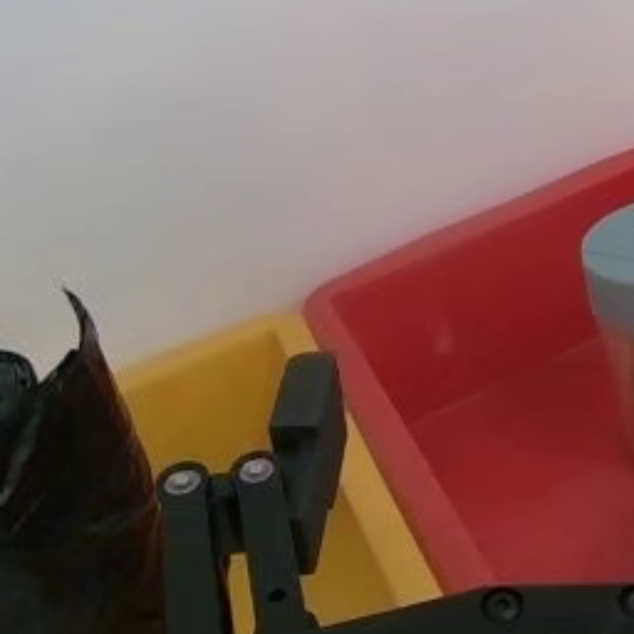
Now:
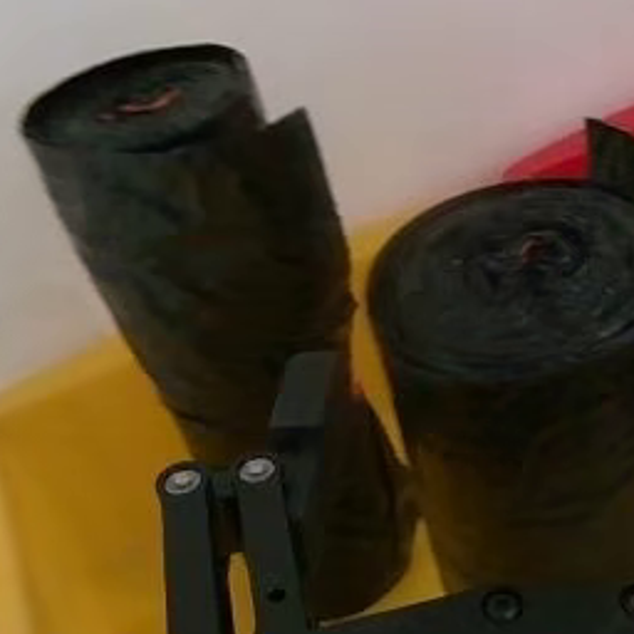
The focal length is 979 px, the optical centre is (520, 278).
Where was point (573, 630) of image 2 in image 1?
on the gripper
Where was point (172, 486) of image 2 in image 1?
on the gripper
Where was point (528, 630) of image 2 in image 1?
on the gripper
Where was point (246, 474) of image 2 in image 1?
on the gripper
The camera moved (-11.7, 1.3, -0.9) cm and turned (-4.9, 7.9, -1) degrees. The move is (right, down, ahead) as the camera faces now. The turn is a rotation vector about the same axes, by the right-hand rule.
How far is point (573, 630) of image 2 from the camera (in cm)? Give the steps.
Match in image 1: it moves with the camera, so can't triangulate
Depth by eye ≈ 11.4 cm
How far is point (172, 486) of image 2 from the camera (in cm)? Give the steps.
Match in image 1: it moves with the camera, so can't triangulate
Depth by eye ≈ 14.5 cm
